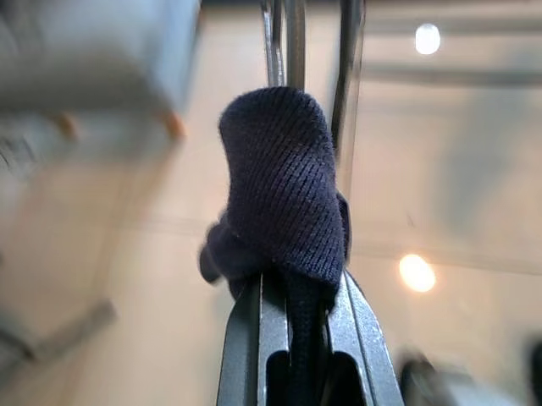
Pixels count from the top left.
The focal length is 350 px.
What's the range from the camera to the spot at pixel x=185, y=183?
Answer: Maybe 92.0 centimeters.
Check: the navy garment at x=284, y=185 nearer than 5 centimeters to camera? Answer yes or no.
Answer: No
Which lies at the greater depth: the spot at pixel x=96, y=308 or the spot at pixel x=292, y=353?
Answer: Looks like the spot at pixel x=96, y=308.
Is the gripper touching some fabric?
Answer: Yes, it is.
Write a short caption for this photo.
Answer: A dark ribbed knit item hangs over metal bars above a pale, shiny floor.
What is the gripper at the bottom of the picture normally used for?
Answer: It is used for grasping and moving objects.
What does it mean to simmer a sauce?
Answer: To cook it gently just below boiling.
How far is the spot at pixel x=301, y=317 from me, looking through this camera?
Answer: I'd estimate 7.6 centimeters.
